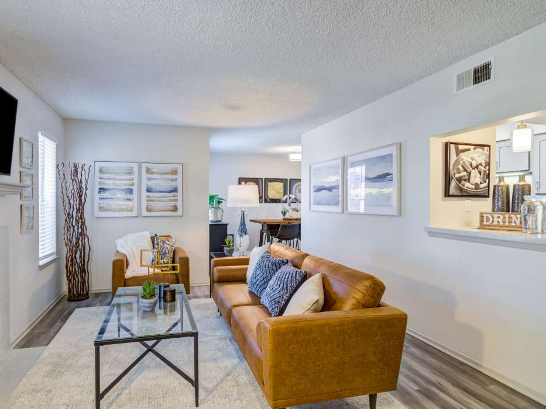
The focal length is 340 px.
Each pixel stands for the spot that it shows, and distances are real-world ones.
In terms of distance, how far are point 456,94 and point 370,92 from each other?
36.6 inches

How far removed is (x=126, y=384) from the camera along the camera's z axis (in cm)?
231

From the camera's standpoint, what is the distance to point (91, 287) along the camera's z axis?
15.4ft

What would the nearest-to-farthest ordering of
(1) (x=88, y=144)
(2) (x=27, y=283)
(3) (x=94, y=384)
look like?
(3) (x=94, y=384), (2) (x=27, y=283), (1) (x=88, y=144)

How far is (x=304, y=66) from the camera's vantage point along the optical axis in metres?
2.98

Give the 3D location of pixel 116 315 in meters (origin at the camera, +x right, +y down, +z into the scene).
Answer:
(-1.18, 0.84, 2.47)

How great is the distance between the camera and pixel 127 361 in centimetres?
264

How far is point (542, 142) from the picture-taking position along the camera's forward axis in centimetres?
438

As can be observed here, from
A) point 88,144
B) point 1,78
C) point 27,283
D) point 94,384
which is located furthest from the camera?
point 88,144

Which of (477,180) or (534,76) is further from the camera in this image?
(477,180)

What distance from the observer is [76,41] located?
237 cm

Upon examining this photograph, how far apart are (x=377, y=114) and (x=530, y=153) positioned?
2.04 metres

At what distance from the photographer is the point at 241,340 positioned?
243cm

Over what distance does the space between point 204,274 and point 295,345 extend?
366 cm

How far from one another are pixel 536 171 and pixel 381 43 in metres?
3.02

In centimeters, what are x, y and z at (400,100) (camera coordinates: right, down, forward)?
(130, -107, 365)

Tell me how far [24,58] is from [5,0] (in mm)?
908

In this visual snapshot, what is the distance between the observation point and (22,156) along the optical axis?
10.2 feet

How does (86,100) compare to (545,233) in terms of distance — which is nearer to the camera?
(545,233)

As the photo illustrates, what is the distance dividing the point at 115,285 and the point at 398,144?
3.45 meters

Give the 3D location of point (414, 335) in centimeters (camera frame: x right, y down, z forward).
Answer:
(135, 127, 343)

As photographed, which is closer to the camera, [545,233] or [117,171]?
[545,233]

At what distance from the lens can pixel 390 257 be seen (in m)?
3.71
